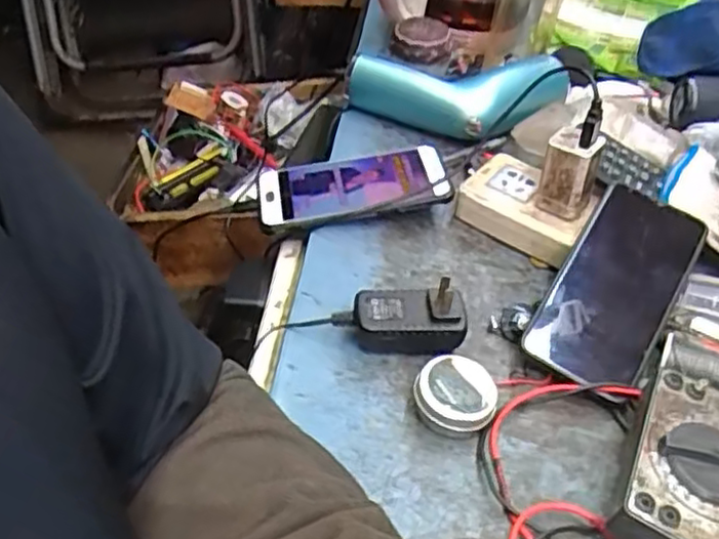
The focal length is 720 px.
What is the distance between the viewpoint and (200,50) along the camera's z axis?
77.09 inches

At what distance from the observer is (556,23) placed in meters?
0.815

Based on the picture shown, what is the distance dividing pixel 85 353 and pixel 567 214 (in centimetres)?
39.9

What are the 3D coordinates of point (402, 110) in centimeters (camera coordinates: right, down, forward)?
(4.0, -15.0, 68.2)

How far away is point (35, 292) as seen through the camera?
9.40 inches

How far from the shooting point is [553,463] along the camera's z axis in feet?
1.442

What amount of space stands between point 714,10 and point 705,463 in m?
0.495

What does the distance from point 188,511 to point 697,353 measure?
0.353 m

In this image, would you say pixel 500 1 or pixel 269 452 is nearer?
pixel 269 452

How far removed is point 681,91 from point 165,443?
23.36 inches

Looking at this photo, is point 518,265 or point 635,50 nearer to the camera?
point 518,265

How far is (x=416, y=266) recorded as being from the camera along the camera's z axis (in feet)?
1.825

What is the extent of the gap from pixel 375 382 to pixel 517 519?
0.397 ft

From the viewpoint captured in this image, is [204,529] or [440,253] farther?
[440,253]

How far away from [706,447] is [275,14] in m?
1.741

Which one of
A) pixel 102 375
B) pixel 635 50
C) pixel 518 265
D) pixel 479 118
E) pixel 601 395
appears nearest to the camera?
pixel 102 375

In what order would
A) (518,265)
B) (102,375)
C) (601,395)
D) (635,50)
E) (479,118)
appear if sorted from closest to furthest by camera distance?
(102,375), (601,395), (518,265), (479,118), (635,50)

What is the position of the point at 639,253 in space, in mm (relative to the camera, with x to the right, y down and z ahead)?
(199, -11, 517)

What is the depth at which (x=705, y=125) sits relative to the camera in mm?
642

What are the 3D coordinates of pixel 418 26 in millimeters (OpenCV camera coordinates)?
(61, -250, 744)

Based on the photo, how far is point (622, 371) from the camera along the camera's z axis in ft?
1.547

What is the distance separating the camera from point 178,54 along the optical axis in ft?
6.394

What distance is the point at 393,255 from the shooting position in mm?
563
